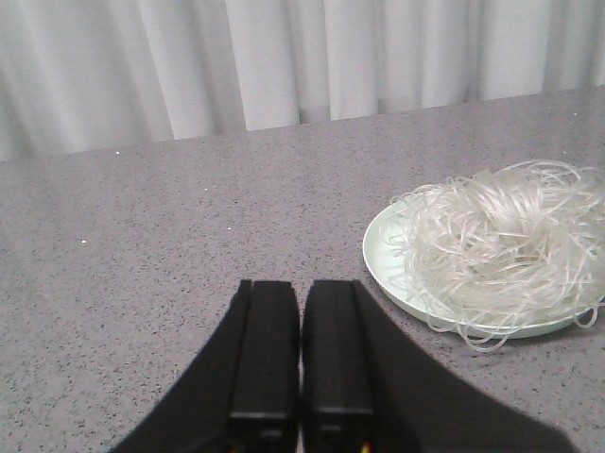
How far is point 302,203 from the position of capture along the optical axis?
0.507 m

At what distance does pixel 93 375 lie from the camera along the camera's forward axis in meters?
0.332

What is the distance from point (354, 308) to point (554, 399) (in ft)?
0.767

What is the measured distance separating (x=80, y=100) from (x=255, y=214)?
1.286 ft

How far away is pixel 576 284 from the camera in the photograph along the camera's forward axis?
289 mm

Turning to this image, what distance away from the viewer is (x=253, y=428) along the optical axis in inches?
2.82

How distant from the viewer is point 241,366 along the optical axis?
0.269 ft

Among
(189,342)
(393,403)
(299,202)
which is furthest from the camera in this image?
(299,202)

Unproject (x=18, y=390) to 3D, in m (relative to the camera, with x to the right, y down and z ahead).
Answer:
(-0.201, 0.130, 0.329)

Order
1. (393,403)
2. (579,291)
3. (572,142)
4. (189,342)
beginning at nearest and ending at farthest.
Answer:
1. (393,403)
2. (579,291)
3. (189,342)
4. (572,142)

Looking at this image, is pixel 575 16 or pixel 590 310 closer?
pixel 590 310

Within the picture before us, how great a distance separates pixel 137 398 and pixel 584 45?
736mm

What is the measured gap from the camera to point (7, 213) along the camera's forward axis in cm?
57.6

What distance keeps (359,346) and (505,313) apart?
243 mm

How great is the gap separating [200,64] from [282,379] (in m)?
0.677

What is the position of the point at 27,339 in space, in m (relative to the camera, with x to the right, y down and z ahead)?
(-0.220, 0.107, 0.374)

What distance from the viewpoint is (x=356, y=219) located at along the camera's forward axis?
1.527 feet

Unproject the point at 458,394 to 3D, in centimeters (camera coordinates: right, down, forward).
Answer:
(2.3, 2.8, 7.0)

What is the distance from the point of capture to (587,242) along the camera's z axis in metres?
0.305

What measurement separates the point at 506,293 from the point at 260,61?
50.1 cm

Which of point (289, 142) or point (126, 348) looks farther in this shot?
point (289, 142)

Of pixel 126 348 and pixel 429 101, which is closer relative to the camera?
pixel 126 348

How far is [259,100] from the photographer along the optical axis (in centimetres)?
70.4
